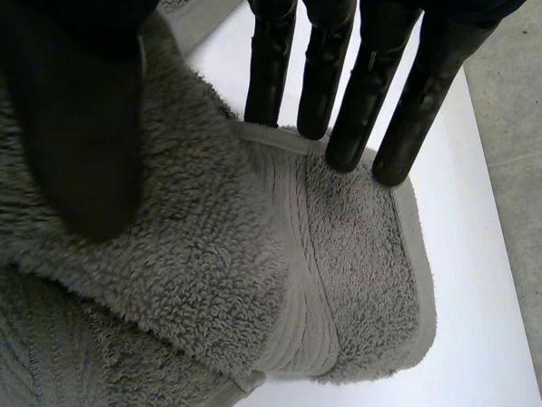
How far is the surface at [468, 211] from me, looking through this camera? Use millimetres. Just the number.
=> 485
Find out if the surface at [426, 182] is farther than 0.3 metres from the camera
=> Yes
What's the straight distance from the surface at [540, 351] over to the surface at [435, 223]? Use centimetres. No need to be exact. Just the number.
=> 28
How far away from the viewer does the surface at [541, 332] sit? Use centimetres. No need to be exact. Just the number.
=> 50
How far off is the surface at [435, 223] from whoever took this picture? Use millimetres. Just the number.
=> 396
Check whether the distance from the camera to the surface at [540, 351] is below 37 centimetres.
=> No
